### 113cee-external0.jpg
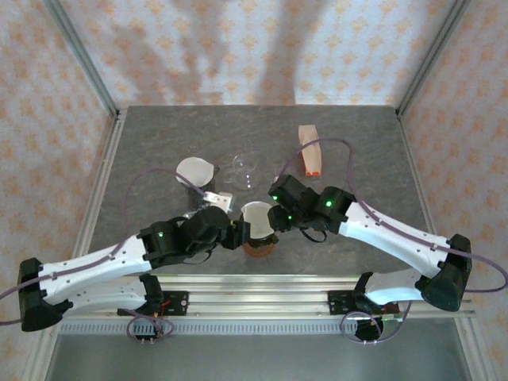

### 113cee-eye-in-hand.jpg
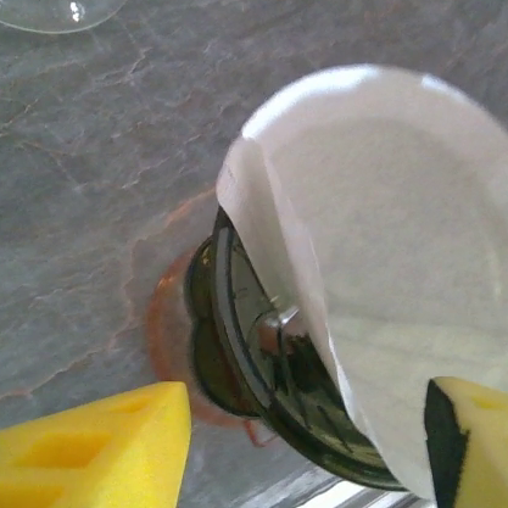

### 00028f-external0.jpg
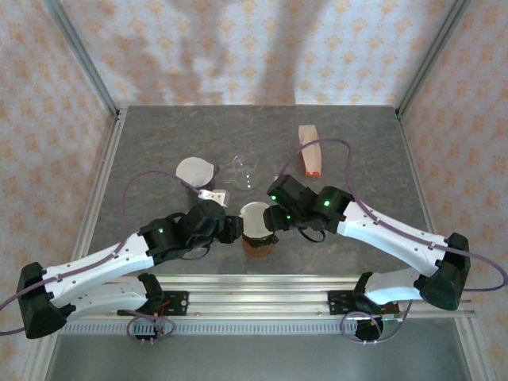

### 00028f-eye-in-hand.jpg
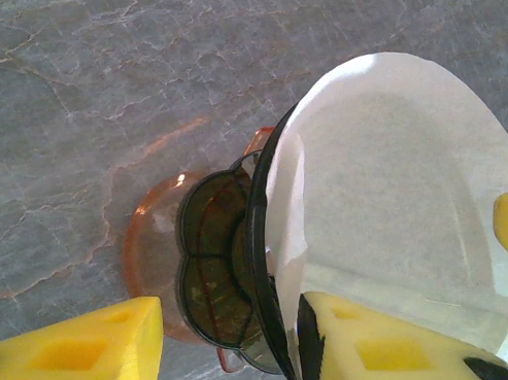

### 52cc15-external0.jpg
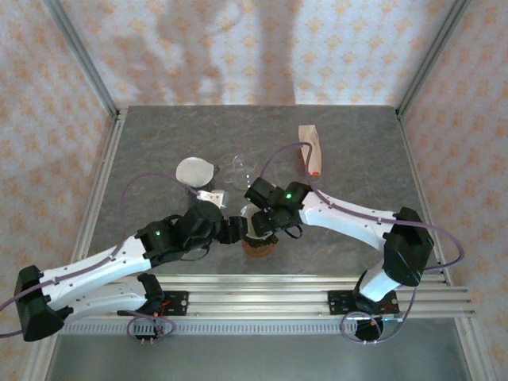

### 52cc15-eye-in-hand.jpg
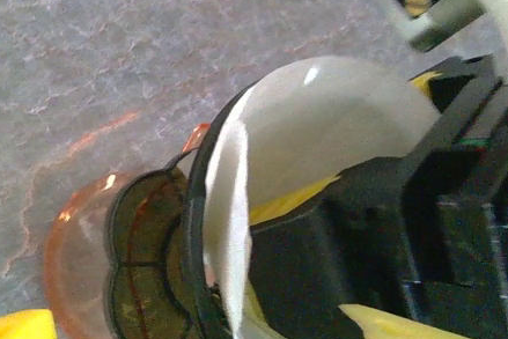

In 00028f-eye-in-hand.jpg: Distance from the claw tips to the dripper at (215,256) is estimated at 0.076 meters.
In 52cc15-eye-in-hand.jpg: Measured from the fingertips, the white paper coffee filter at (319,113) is 0.075 meters away.
